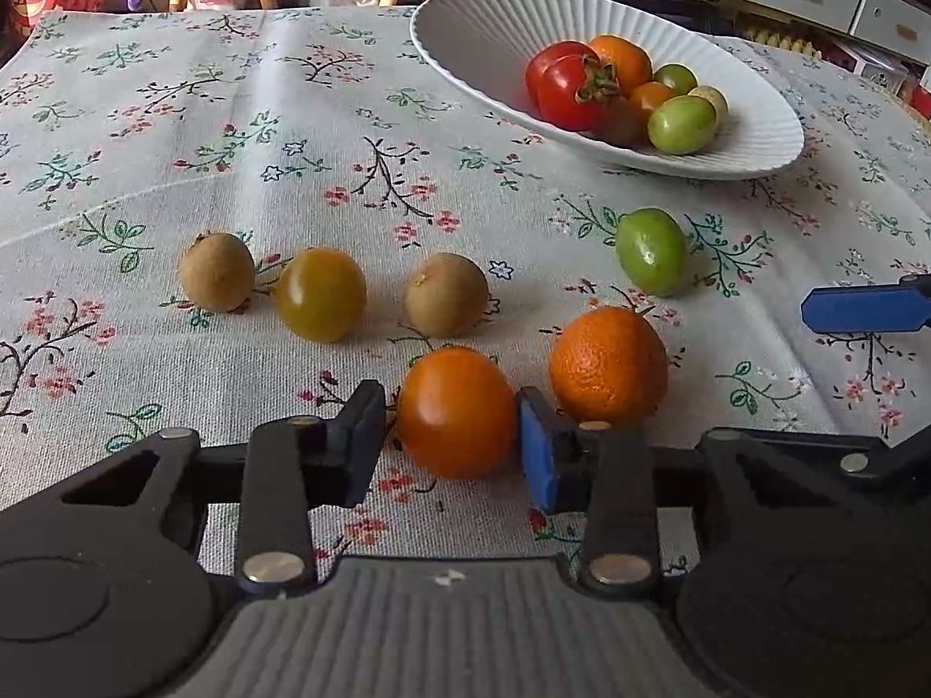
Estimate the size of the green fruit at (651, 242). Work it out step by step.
Real size ≈ 3.2 cm
Opposite edges: (651, 208), (651, 294)
Size in pixels = 294 − 208 = 86 px
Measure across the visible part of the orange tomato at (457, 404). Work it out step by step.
Real size ≈ 3.4 cm
Opposite edges: (457, 345), (457, 478)
Size in pixels = 478 − 345 = 133 px
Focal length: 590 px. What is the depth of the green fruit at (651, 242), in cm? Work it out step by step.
Distance from the camera = focal length × real size ÷ size in pixels = 590 × 3.2 ÷ 86 = 22.0 cm
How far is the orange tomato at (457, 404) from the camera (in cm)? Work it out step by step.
Distance from the camera = focal length × real size ÷ size in pixels = 590 × 3.4 ÷ 133 = 15.1 cm
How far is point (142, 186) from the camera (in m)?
0.22
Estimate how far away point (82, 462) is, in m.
0.13
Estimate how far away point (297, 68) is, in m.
0.29
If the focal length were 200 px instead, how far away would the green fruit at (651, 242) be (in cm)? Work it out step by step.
Distance from the camera = focal length × real size ÷ size in pixels = 200 × 3.2 ÷ 86 = 7.4 cm
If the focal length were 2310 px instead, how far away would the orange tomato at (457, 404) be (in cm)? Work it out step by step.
Distance from the camera = focal length × real size ÷ size in pixels = 2310 × 3.4 ÷ 133 = 59.1 cm
